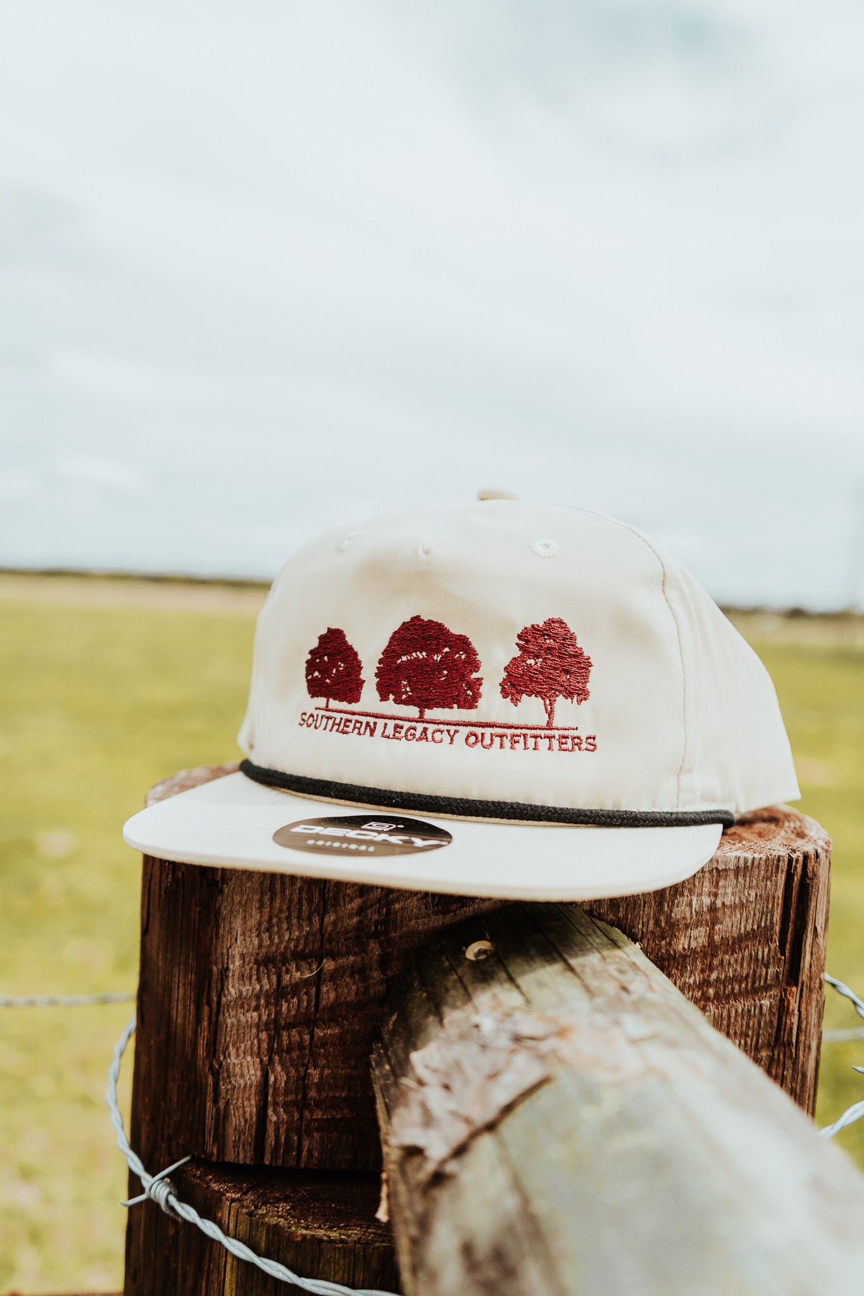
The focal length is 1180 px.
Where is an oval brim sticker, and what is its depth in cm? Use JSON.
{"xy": [361, 836], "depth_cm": 36.3}
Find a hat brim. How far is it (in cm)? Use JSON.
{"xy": [450, 867], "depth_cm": 33.8}
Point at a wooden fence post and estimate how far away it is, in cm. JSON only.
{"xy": [323, 1005], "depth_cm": 37.2}
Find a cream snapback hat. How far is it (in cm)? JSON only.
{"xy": [487, 714], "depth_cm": 41.3}
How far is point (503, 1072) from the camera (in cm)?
29.0
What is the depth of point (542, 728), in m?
0.411
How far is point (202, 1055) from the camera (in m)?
0.381
